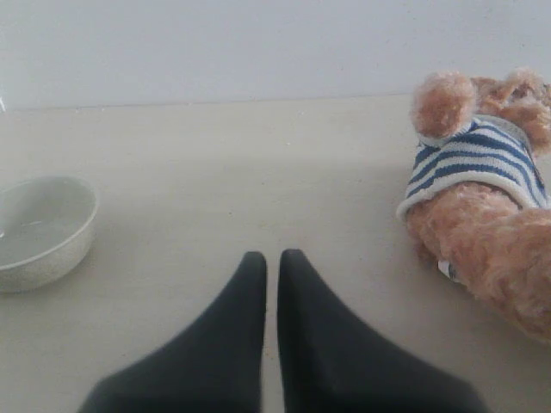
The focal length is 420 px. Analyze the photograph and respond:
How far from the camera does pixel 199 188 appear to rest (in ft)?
1.560

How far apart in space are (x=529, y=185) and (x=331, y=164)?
0.241 meters

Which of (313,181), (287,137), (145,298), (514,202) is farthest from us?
(287,137)

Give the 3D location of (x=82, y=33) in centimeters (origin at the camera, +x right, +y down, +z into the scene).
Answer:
(-27.8, -22.4, 62.2)

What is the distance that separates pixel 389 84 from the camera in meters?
0.661

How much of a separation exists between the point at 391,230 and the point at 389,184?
0.078 m

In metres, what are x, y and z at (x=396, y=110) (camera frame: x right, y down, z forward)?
(0.179, -0.112, 0.619)

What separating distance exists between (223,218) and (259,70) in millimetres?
311

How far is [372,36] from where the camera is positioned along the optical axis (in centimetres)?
61.6

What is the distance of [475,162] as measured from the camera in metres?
0.295

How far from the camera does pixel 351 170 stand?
1.596 ft

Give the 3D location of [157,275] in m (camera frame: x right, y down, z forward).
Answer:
(-0.100, 0.076, 0.363)

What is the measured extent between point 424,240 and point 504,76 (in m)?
0.455

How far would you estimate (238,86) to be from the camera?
2.194 ft

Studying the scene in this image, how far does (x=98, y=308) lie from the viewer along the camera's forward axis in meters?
0.338

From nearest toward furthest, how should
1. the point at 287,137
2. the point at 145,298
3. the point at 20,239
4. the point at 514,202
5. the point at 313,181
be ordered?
the point at 514,202 < the point at 145,298 < the point at 20,239 < the point at 313,181 < the point at 287,137

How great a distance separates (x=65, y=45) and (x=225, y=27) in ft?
0.793

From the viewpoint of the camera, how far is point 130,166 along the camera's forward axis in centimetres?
52.5

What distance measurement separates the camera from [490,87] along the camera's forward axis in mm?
371

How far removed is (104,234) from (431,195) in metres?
0.303

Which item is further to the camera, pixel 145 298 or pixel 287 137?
pixel 287 137

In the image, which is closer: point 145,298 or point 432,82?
point 432,82

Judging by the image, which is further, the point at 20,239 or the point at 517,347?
the point at 20,239
